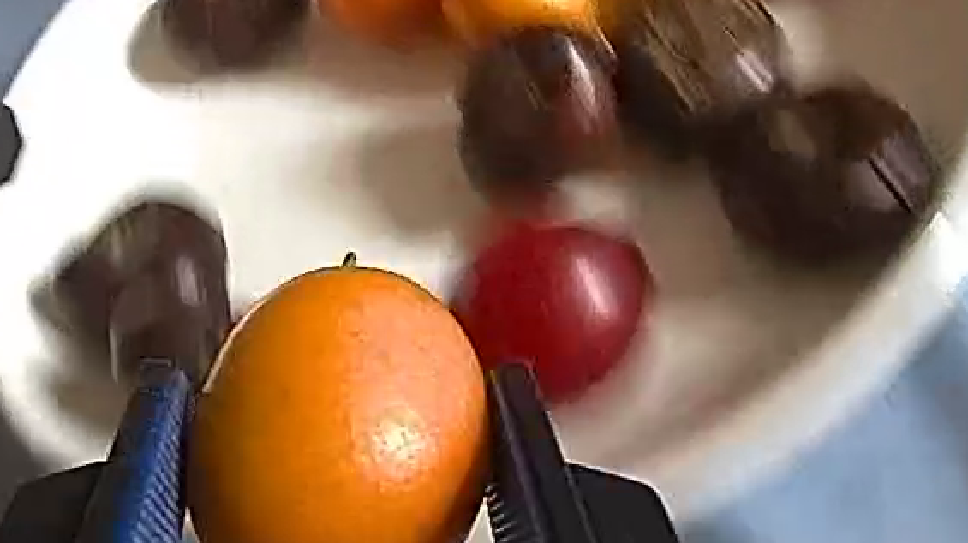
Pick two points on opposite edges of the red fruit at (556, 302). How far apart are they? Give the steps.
Real size ≈ 3.1 cm
Edges: (475, 258), (632, 345)
Size in pixels = √((632 − 475)² + (345 − 258)²) = 179 px
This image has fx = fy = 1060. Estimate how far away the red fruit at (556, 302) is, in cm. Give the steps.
Distance from the camera = focal length × real size / size in pixels = 1060 × 3.1 / 179 = 18.4 cm
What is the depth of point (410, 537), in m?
0.10
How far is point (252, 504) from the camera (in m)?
0.10
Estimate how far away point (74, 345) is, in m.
0.23
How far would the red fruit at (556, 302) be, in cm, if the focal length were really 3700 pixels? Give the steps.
Distance from the camera = focal length × real size / size in pixels = 3700 × 3.1 / 179 = 64.1 cm
